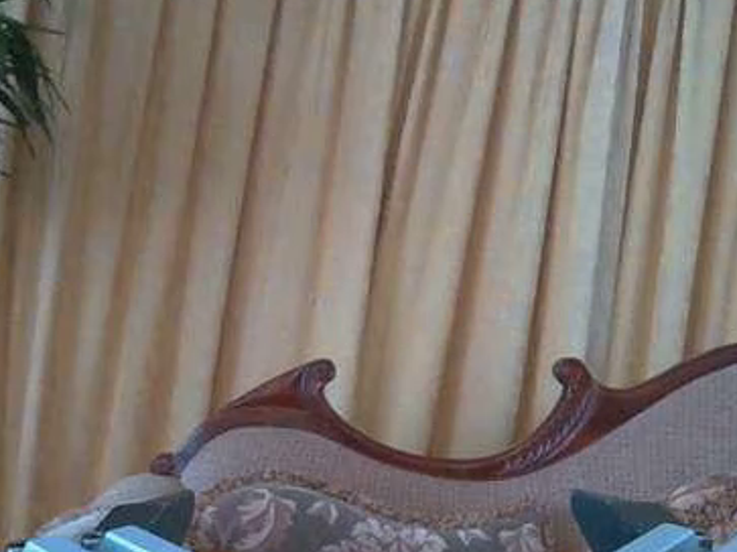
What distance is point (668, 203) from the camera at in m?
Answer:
2.36 meters
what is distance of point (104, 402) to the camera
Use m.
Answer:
2.30 meters
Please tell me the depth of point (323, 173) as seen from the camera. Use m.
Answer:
2.34 meters
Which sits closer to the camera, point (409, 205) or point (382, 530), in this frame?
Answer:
point (382, 530)
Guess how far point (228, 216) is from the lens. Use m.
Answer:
2.32 meters
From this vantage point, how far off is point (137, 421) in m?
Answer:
2.30 meters
